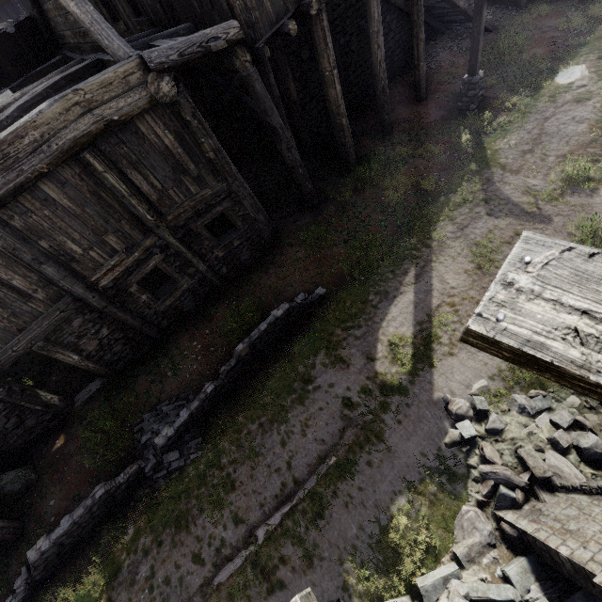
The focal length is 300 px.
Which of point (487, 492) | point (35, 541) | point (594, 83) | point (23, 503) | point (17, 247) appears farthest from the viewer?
point (594, 83)

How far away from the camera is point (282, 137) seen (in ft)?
29.2

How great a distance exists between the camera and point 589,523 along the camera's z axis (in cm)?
412

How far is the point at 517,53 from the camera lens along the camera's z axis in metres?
12.9

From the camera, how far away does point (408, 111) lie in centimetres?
1295

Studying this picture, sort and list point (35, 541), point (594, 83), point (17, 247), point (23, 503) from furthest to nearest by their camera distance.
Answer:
point (594, 83) > point (23, 503) > point (35, 541) > point (17, 247)

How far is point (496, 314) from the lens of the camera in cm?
102

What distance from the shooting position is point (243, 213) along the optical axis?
938 cm

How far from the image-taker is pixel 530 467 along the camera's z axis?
16.2 feet

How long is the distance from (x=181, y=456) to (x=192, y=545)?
175 centimetres

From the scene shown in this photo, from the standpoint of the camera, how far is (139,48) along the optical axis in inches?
301

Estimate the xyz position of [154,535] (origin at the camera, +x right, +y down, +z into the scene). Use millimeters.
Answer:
(-3045, 4885, 6266)

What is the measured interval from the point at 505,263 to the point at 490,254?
8069 mm

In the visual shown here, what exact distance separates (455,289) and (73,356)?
10.2 metres

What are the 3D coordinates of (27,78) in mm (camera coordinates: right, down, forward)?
(-8681, -7067, 9562)

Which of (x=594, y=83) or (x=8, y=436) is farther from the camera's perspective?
(x=594, y=83)

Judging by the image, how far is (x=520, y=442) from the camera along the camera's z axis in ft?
17.3

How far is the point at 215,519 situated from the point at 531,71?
18250 mm

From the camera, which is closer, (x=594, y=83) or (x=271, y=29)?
(x=271, y=29)

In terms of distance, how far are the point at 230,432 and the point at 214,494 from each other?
4.10 feet

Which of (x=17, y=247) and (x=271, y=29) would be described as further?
(x=271, y=29)

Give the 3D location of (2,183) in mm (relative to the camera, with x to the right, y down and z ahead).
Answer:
(-5705, -2237, 5750)

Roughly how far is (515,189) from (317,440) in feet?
29.4
